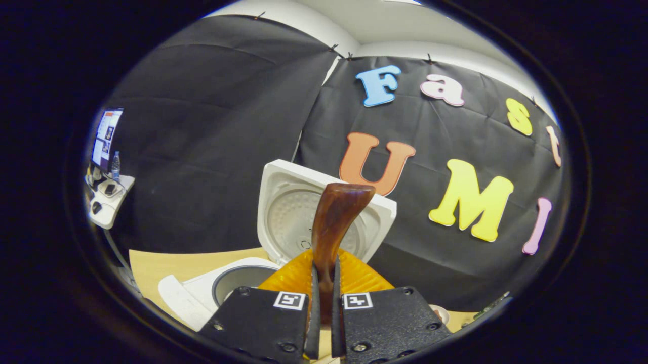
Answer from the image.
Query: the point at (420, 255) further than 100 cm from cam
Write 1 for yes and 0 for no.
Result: 0
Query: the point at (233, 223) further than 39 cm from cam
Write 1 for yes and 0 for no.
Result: 1
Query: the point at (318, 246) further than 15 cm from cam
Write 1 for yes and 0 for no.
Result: 0
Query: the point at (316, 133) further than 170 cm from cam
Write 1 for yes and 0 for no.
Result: 0
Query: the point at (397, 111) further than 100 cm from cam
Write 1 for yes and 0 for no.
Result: 0
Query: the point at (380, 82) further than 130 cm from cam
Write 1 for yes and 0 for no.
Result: 0
